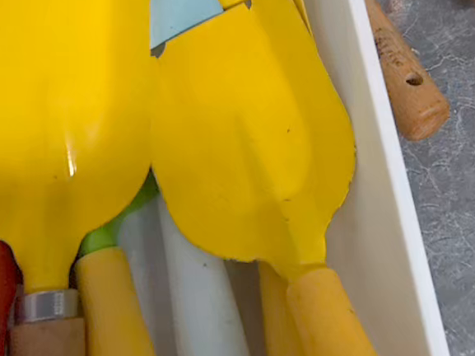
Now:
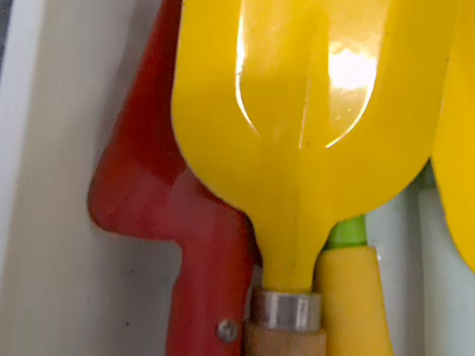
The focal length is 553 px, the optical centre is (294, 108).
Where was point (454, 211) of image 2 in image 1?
[174, 202]
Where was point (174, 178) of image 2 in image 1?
out of view
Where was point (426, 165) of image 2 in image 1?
[149, 173]
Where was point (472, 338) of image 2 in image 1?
[202, 294]
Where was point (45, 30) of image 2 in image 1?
out of view
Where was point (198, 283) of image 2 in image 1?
out of view
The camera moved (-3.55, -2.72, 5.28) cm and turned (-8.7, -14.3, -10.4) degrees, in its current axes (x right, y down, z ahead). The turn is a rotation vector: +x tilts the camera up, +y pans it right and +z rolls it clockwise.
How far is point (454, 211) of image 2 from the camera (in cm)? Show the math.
In image 1: (174, 202)
Lens distortion: small, but non-square pixels can throw off triangulation
Estimated depth ≈ 13.9 cm
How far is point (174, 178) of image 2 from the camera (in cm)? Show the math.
In image 1: out of view, so can't triangulate
Estimated depth ≈ 13.5 cm
